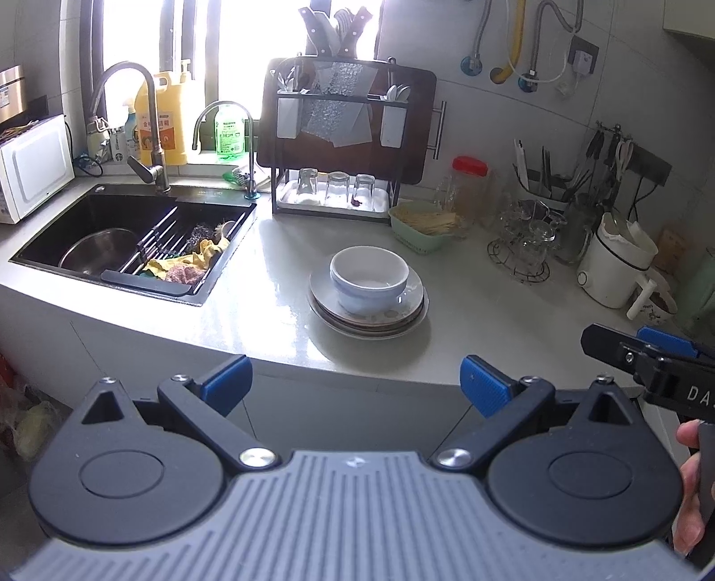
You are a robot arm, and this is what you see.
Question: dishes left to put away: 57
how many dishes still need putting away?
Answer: 57 dishes

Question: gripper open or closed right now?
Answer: The gripper is open.

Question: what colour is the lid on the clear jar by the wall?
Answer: The lid is red.

Question: What's the distance from my viewpoint to the point at (401, 345)? Reply in plain English.
Answer: From the viewpoint of this photo, the point at (401, 345) is 0.520 meters away.

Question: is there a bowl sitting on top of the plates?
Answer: Yes, a bowl is sitting on the stack of plates.

Question: Quick one: depth of the point at (82, 208)? Reply in plain English.
Answer: The distance from the camera to the point at (82, 208) is 0.830 meters.

